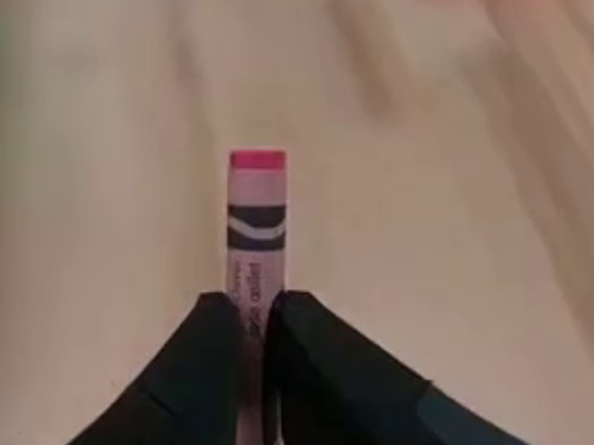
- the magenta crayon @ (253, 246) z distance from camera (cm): 10.1
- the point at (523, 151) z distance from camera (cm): 28.7
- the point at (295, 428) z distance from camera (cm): 9.5
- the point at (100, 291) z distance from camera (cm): 29.5
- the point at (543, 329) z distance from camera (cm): 24.7
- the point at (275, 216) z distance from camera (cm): 10.1
